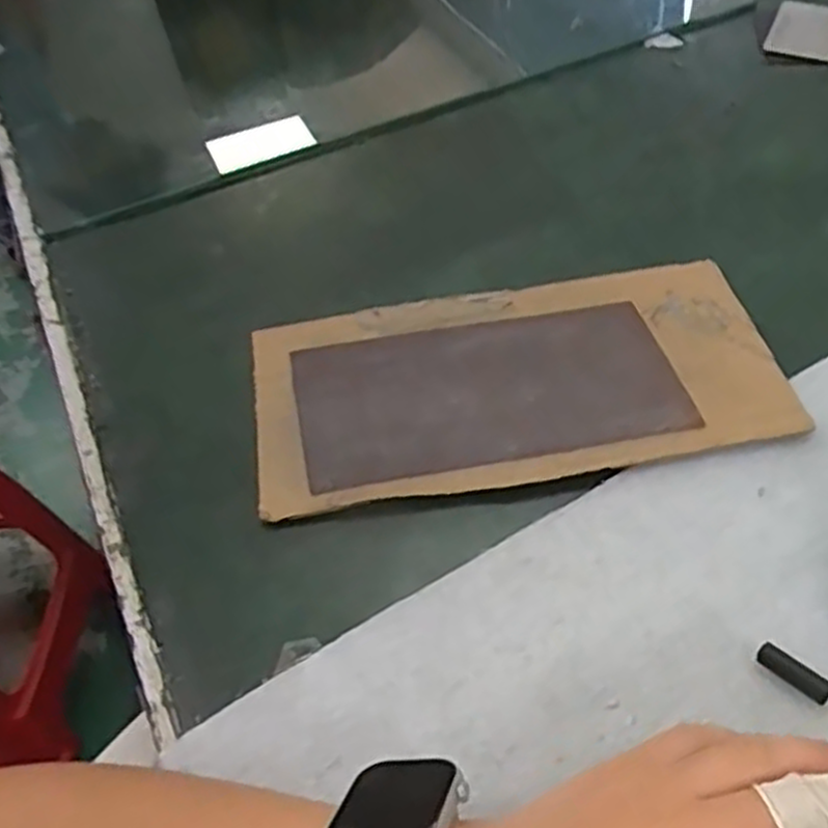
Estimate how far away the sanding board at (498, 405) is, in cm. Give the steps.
Endpoints: (256, 430), (772, 352)
True size ≈ 28.3 cm
Size in the image = √((772 − 256)² + (430 − 352)²) = 522 px
Focal length ≈ 790 px
Depth = focal length × true size ÷ size in the image = 790 × 28.3 ÷ 522 = 42.8 cm
